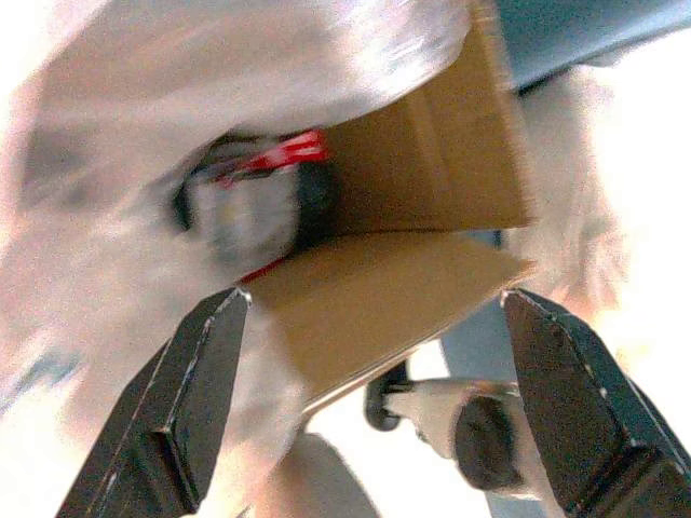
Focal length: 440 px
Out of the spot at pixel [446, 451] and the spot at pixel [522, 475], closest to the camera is the spot at pixel [522, 475].
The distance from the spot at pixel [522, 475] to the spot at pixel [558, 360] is 33 centimetres.
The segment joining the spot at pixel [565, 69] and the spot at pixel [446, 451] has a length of 45 centimetres.
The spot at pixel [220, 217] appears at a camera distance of 53 centimetres.
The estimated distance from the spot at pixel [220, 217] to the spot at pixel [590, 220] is 44 centimetres.
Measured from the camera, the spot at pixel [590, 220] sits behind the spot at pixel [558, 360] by 43 centimetres.
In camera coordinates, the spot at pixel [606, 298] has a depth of 52 centimetres.
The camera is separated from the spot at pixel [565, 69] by 51 centimetres.
